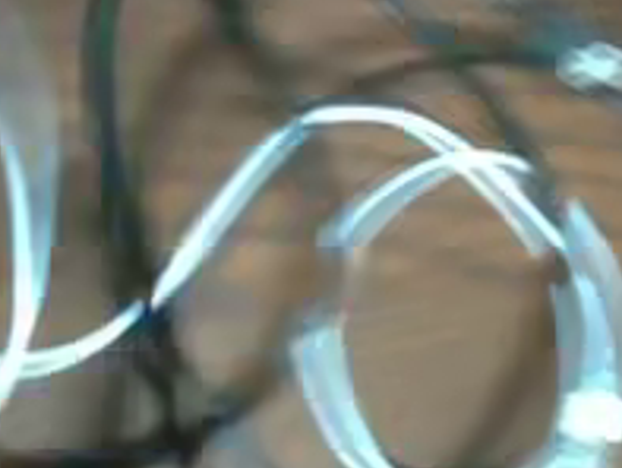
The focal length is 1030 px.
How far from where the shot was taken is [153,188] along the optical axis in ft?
0.919

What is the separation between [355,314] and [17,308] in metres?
0.093

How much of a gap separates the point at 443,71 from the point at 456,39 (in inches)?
0.47

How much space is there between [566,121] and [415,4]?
6.6cm

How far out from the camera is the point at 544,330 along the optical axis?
0.326 metres

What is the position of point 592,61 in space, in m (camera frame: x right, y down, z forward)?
(0.097, -0.059, 0.343)

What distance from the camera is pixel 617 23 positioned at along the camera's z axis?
0.349m

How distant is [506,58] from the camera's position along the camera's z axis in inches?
12.96

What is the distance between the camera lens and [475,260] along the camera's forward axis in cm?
31.8

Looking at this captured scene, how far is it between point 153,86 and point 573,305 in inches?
5.95

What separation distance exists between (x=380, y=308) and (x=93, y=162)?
0.092 m

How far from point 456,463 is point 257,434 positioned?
6.4 cm

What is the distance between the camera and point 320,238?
11.74 inches

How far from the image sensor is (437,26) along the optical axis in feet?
1.049

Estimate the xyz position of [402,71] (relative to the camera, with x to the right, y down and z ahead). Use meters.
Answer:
(0.029, -0.050, 0.313)

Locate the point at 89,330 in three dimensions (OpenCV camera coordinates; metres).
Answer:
(-0.056, 0.025, 0.271)

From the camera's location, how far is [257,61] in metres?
0.295

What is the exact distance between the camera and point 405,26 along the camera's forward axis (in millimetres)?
315
